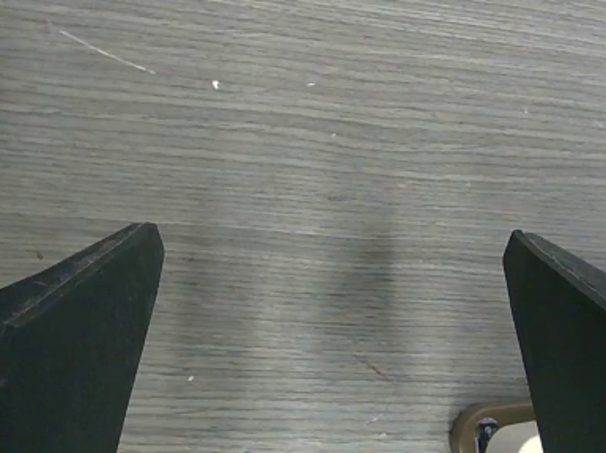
* **the surface at (279, 373) depth:** 22.7 cm.
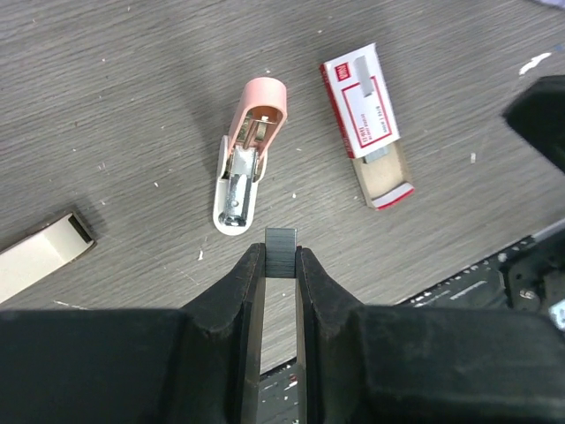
* **the surface at (105, 43) depth:** 19.9 cm.
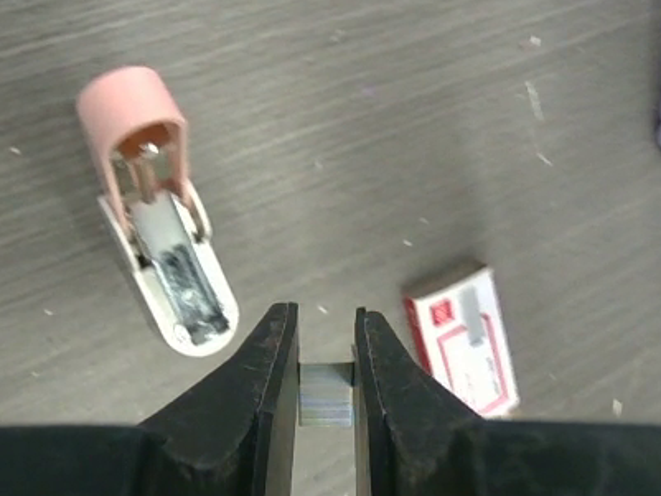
* **the surface at (210, 261) depth:** 22.0 cm.
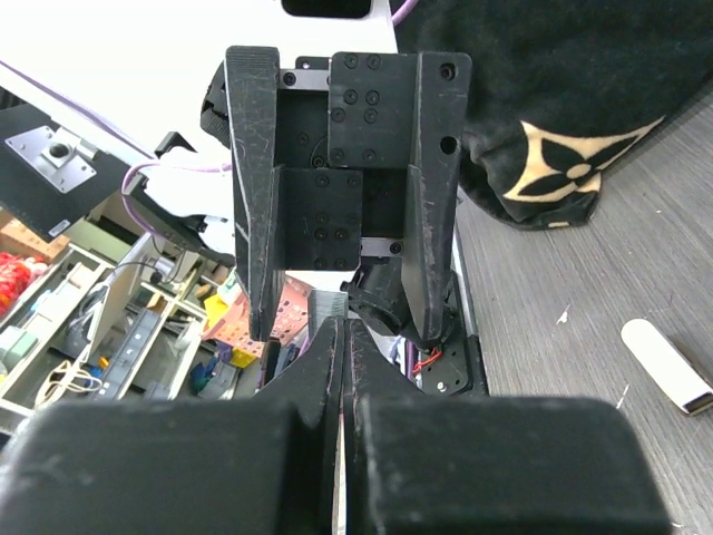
* **the surface at (56, 389) depth:** 309.4 cm.
